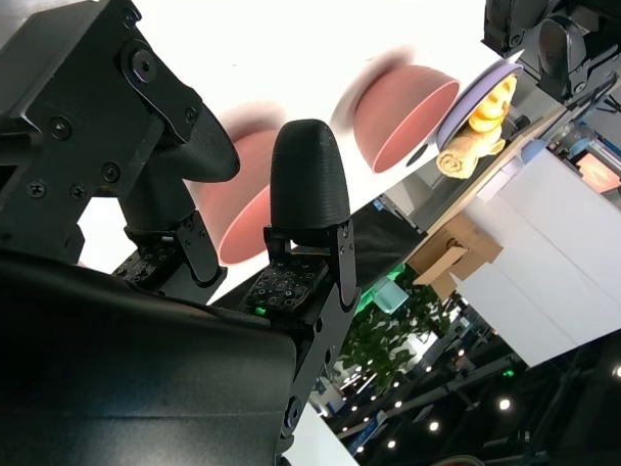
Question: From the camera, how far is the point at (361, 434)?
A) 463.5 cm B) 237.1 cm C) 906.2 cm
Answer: A)

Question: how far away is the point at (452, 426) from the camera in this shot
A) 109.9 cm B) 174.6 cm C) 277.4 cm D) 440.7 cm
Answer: D)

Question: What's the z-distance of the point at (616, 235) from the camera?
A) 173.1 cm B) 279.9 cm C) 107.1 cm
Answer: A)

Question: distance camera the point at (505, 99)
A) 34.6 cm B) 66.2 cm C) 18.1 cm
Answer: B)

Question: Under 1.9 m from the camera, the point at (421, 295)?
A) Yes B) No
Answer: B)

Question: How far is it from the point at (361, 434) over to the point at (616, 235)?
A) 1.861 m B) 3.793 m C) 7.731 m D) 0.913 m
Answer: B)

